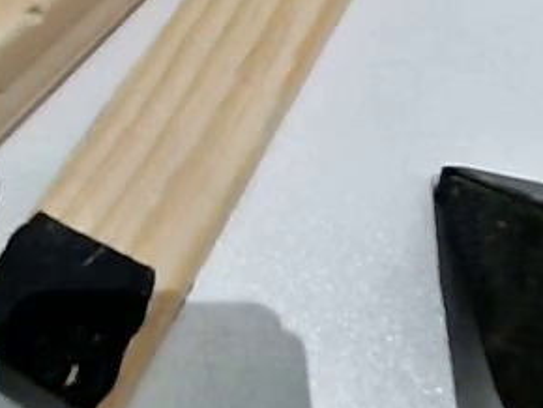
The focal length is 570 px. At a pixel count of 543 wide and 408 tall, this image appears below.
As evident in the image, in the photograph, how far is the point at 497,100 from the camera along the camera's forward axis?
11.3 cm

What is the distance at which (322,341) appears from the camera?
0.315 feet

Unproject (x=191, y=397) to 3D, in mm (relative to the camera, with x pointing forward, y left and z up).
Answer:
(92, 13, -30)

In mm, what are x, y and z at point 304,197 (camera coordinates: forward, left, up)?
(105, -6, 1)

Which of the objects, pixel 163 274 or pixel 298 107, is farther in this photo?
pixel 298 107

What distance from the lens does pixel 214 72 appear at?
9.8 centimetres

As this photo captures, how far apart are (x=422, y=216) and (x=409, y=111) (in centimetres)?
2.1

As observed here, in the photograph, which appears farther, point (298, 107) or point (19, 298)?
point (298, 107)

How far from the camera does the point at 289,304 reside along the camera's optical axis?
98 mm

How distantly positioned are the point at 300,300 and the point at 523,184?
1.52 inches

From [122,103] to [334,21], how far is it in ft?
0.144

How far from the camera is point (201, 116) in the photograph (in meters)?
0.094

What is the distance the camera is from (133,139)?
0.092m

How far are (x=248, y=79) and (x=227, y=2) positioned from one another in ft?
0.058

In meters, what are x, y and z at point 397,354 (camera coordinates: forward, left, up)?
(0.096, -0.020, -0.024)

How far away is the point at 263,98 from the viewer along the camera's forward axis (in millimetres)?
97

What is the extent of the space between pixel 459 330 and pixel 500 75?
51 millimetres

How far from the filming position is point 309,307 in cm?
9.8

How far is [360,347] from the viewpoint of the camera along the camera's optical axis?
0.096 meters
